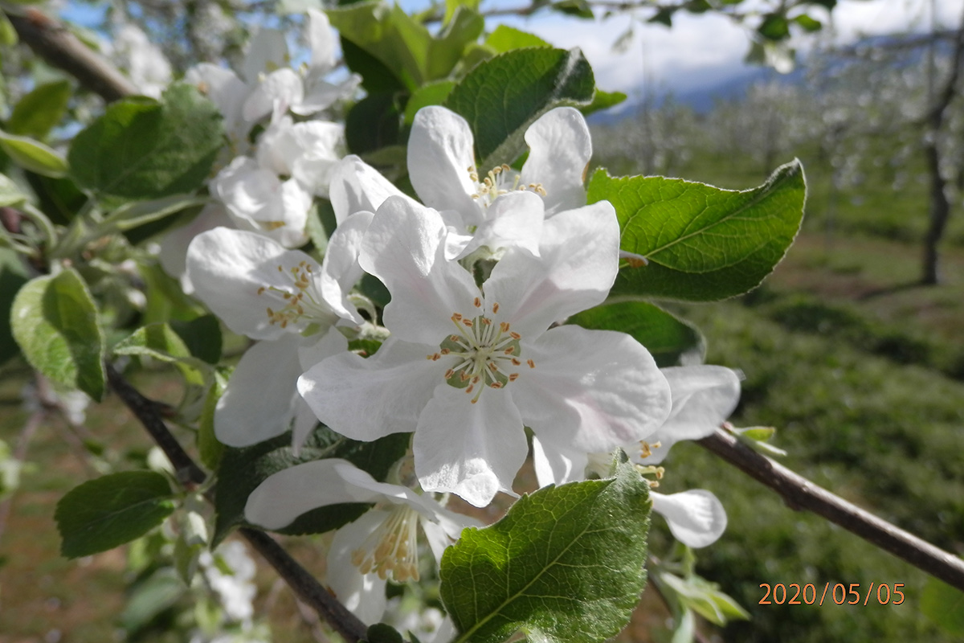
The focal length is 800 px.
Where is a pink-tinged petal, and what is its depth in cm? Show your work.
Position in the image: (589, 390)
Opposite edges: (512, 382), (668, 401)
Size in the image = √((668 − 512)² + (401 − 382)²) = 157 px
Physical size ≈ 1.9 cm
Depth = focal length × physical size ÷ size in the image = 800 × 1.9 ÷ 157 = 9.7 cm
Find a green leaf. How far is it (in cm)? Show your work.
Position in the image: (702, 232)
Opposite edges: (622, 238), (798, 227)
Size in the image = √((798 − 622)² + (238 − 227)²) = 176 px
Physical size ≈ 2.3 cm
Depth = focal length × physical size ÷ size in the image = 800 × 2.3 ÷ 176 = 10.5 cm
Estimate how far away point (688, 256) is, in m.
0.11
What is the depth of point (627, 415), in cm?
9.4
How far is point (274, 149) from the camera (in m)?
0.13
